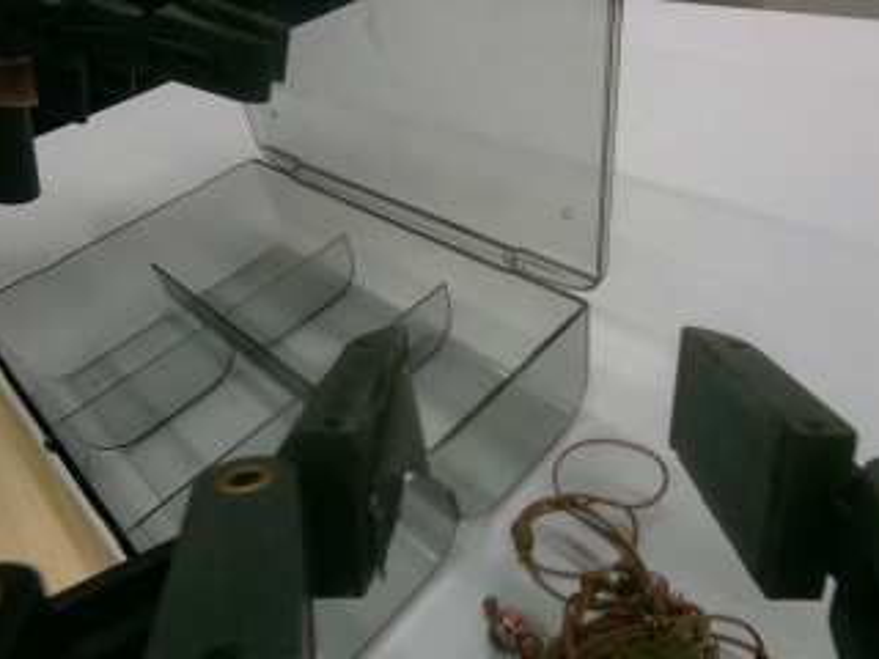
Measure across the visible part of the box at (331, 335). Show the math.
Real span ≈ 15.3 cm
Endpoints: (108, 525), (614, 95)
Span in the image = √((614 - 108)² + (525 - 95)²) = 664 px
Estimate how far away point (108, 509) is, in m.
0.14
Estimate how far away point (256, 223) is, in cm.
27.4
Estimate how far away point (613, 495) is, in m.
0.17
